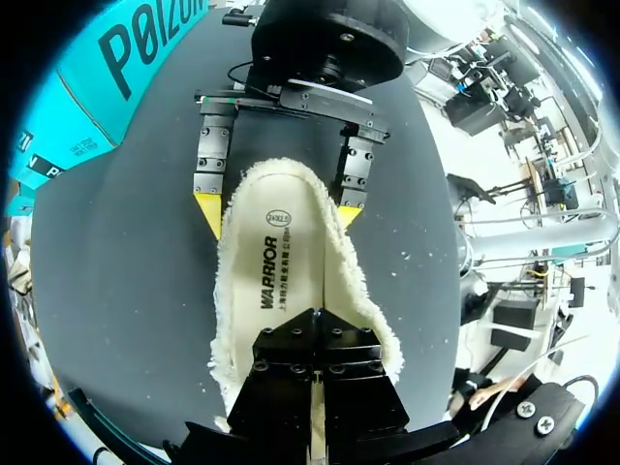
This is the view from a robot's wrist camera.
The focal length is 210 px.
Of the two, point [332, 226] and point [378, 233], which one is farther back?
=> Point [378, 233] sits farther back.
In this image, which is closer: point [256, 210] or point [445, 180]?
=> Should be point [256, 210].
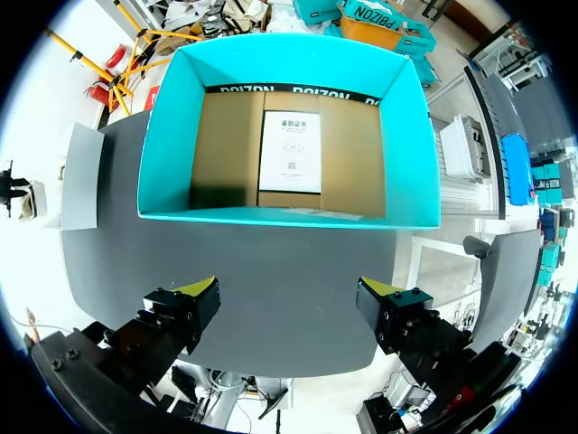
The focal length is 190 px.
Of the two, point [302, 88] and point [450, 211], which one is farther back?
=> Point [450, 211] sits farther back.
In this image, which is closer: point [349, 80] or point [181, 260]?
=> Should be point [349, 80].
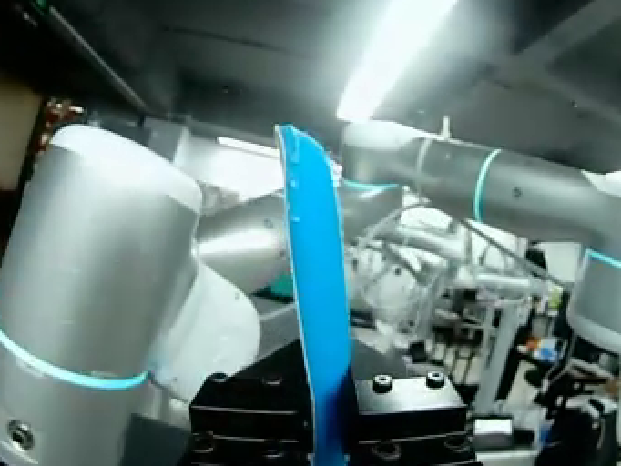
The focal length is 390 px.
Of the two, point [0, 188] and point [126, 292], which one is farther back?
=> Point [0, 188] sits farther back.
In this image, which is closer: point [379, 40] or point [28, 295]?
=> Should be point [28, 295].
